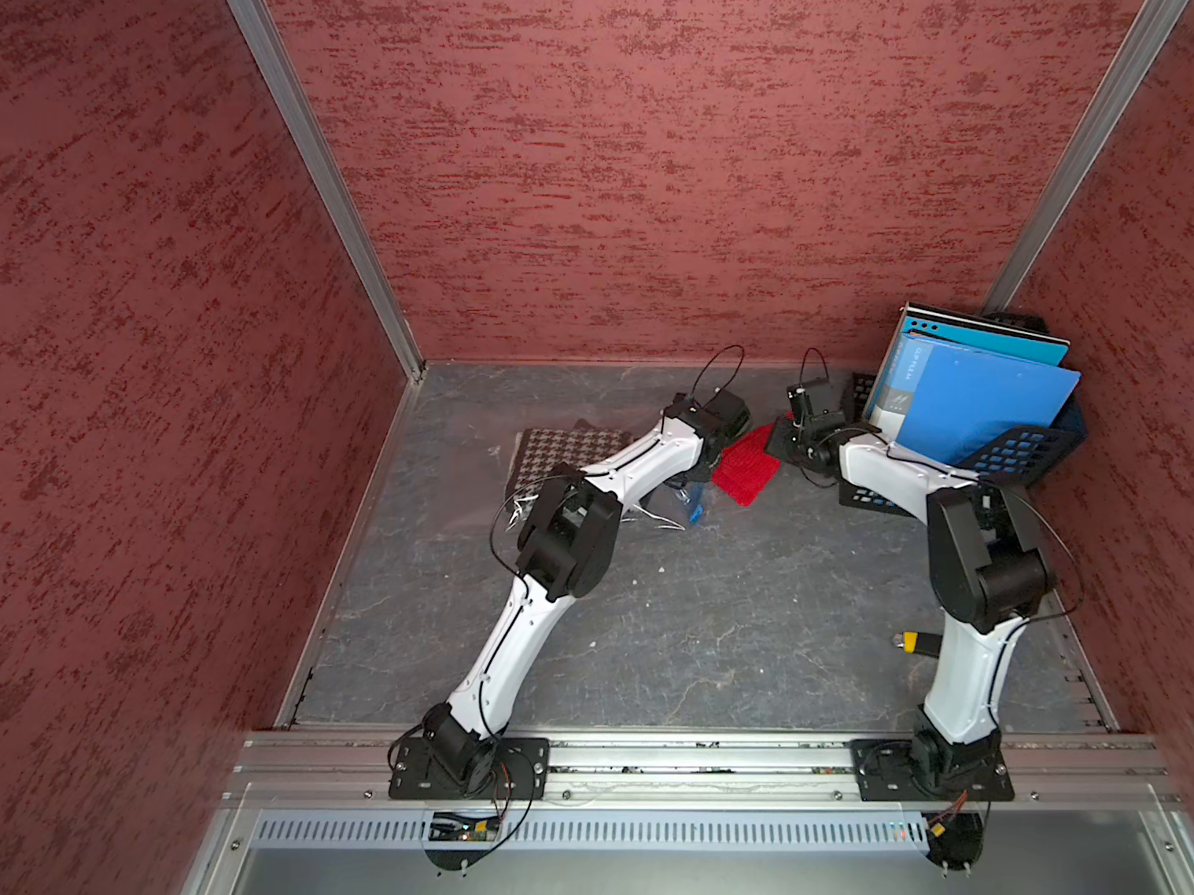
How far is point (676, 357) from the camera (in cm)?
125.3
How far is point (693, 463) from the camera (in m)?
0.756
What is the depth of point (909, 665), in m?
0.849
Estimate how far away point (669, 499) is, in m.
0.996
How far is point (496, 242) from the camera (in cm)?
103.5
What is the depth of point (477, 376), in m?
1.216
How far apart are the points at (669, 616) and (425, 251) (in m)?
0.781
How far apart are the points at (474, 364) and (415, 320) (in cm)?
14.7
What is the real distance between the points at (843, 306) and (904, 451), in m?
0.551
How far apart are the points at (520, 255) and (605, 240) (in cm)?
16.5
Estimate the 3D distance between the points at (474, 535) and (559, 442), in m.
0.218
